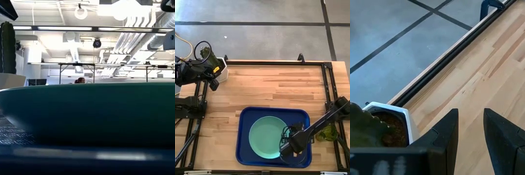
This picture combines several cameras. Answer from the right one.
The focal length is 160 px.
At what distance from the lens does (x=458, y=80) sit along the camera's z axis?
48.9 cm

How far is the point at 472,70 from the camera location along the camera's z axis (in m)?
0.499

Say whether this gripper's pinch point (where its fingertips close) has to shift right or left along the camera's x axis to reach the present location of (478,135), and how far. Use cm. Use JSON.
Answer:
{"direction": "right", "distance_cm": 7.9}

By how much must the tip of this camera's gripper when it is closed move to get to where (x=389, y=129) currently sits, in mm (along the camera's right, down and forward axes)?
(-109, 55, 183)

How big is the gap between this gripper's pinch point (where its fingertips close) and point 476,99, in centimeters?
34.9

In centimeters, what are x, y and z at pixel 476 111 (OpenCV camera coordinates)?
(10.8, 6.8, 42.3)

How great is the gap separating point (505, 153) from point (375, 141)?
23.8 cm

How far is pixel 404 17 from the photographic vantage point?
2.207 meters

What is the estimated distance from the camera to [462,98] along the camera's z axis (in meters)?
0.454

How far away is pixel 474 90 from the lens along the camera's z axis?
1.508ft

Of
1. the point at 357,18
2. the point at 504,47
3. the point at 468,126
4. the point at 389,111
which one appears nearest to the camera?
the point at 389,111

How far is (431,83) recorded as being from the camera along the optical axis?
498 mm

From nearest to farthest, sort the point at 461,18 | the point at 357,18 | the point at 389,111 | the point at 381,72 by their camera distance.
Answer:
the point at 389,111 → the point at 381,72 → the point at 461,18 → the point at 357,18

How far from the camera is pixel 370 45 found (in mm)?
2006

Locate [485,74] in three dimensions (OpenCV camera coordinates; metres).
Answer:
(0.151, -0.042, 0.483)

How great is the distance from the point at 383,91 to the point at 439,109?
49.90 inches

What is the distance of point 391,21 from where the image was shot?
86.46 inches

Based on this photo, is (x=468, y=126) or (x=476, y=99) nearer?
(x=468, y=126)

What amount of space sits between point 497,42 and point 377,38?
6.033 ft

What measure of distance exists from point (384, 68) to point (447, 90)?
56.21 inches

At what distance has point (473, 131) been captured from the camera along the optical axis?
39.8 cm

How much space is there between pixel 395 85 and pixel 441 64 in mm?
1175

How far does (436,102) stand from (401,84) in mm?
1196

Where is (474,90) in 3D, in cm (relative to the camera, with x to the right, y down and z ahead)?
(11.0, 0.8, 46.0)

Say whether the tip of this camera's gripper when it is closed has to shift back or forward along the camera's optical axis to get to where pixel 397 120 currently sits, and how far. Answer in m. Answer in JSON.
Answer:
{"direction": "forward", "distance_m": 0.200}

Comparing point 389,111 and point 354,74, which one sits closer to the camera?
point 389,111
